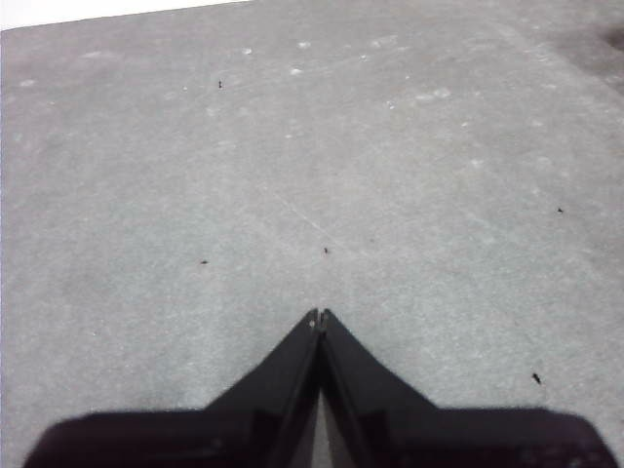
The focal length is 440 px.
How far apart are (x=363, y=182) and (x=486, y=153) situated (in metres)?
0.10

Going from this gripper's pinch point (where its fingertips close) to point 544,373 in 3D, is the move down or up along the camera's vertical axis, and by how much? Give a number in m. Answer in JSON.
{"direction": "down", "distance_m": 0.034}

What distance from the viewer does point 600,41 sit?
0.46 meters

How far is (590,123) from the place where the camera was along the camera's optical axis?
13.47 inches

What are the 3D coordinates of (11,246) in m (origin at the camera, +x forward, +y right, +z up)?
(0.279, -0.193, -0.007)

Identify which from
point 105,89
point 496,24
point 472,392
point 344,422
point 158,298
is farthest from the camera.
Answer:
point 496,24

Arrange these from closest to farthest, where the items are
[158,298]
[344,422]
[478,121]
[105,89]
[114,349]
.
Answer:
[344,422] → [114,349] → [158,298] → [478,121] → [105,89]

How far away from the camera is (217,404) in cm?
8.0

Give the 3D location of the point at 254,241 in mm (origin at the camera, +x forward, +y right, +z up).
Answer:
(269, -39, -4)

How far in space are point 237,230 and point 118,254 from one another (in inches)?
2.82

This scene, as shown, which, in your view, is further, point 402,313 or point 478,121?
point 478,121

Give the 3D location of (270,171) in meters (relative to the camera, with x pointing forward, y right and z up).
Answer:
(0.324, -0.036, 0.047)

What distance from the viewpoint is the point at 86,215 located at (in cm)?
29.7

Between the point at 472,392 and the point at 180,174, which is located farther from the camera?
the point at 180,174

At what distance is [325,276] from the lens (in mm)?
244

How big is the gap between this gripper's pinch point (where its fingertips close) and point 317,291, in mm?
104

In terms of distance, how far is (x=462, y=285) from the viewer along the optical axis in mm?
234

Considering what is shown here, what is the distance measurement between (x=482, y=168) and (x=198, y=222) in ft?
0.65

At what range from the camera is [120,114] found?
40.5cm

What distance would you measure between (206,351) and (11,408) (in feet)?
0.29

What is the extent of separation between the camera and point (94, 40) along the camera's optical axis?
559 millimetres

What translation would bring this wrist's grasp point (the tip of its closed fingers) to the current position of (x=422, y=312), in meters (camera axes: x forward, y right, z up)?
(0.090, 0.052, -0.012)

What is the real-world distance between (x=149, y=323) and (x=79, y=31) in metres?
0.53

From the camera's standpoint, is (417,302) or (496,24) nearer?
(417,302)

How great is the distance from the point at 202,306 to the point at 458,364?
0.428 feet

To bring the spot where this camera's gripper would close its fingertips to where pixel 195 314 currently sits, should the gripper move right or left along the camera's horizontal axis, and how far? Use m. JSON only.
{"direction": "left", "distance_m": 0.064}

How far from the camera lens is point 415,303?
0.23 m
